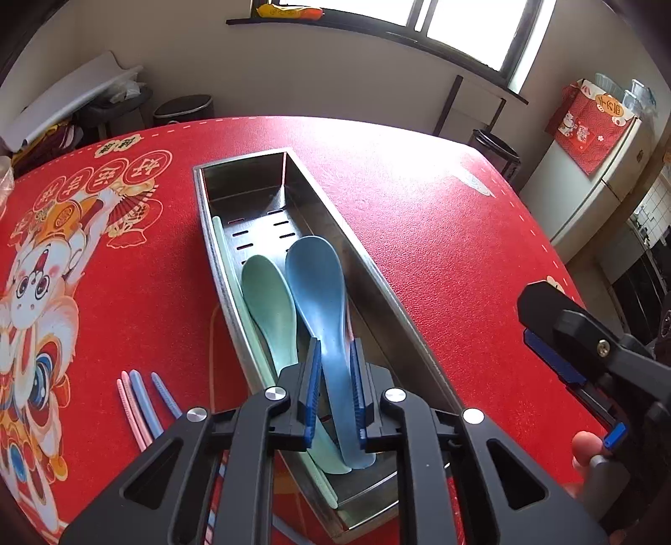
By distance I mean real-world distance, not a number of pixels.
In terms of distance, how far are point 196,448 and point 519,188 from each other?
2.140 m

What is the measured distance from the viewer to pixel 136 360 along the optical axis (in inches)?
5.27

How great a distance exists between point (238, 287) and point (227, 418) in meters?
0.109

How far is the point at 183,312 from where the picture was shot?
0.531ft

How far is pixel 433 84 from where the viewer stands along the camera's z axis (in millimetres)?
891

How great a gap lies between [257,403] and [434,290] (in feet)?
0.598

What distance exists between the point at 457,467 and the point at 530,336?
12.8 cm

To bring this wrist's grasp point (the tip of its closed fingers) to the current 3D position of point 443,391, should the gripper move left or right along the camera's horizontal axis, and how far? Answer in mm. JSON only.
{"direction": "right", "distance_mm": 61}

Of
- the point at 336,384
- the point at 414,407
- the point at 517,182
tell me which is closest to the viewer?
the point at 414,407

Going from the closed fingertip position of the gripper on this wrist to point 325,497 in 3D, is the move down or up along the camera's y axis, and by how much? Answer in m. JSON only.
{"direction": "down", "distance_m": 0.064}

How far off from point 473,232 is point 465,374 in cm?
17.7

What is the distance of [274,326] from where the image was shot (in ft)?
0.507

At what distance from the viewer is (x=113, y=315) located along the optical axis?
0.145m

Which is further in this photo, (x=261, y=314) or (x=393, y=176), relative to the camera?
(x=393, y=176)

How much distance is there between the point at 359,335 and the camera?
17.8 cm

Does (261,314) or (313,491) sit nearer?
(313,491)

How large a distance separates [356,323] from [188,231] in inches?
6.49

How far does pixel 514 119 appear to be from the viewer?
1.025 metres

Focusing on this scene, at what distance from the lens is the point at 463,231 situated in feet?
0.887

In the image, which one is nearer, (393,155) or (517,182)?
(393,155)

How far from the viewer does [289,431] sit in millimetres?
67

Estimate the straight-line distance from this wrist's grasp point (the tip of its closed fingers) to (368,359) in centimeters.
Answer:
4.9

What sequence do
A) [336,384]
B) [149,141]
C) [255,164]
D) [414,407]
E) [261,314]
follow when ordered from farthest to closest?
[149,141] → [255,164] → [261,314] → [336,384] → [414,407]

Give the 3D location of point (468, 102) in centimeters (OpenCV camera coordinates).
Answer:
(69.7, -91.3, 96.4)

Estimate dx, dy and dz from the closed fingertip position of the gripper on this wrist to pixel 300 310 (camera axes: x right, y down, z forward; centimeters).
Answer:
(-2.0, -1.6, 2.7)

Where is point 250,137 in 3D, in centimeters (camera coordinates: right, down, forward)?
(-11.5, -19.7, 30.8)

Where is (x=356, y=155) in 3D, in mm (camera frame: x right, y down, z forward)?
(31, -167, 319)
